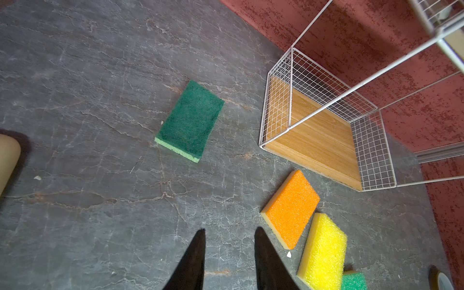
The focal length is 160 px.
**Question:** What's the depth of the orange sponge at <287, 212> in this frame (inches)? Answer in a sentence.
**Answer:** Seen from the camera, the orange sponge at <287, 212> lies at a depth of 11 in.

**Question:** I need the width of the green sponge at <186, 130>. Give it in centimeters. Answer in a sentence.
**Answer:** The width across the green sponge at <186, 130> works out to 7 cm.

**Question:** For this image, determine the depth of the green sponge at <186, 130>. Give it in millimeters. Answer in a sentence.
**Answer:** From the viewpoint of this photo, the green sponge at <186, 130> is 245 mm away.

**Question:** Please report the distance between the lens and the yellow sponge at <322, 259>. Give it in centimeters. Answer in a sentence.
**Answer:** The camera is separated from the yellow sponge at <322, 259> by 28 cm.

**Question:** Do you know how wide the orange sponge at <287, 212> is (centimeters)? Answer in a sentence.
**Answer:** To grasp the orange sponge at <287, 212>, the gripper must open about 8 cm.

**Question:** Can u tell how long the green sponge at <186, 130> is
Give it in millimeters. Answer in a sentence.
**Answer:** The estimate for the length of the green sponge at <186, 130> is 116 mm.

